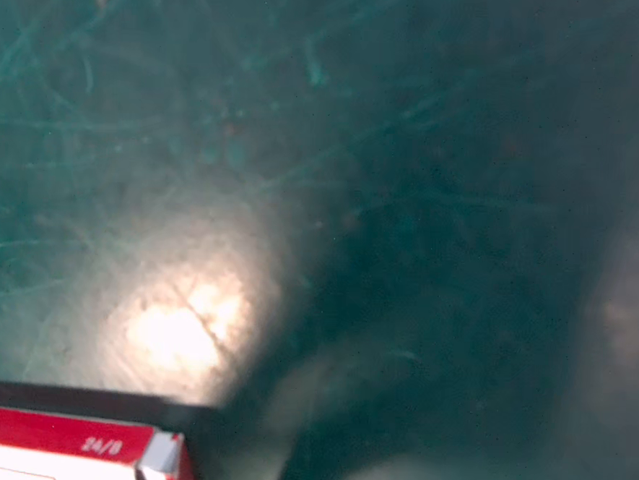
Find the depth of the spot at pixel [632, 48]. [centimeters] 5.7 centimeters.
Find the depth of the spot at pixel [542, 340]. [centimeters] 7.2 centimeters.
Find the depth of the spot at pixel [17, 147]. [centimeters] 7.0 centimeters.
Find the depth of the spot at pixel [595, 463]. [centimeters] 7.8 centimeters.
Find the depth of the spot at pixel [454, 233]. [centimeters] 6.7 centimeters.
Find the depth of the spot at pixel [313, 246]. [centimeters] 7.0 centimeters.
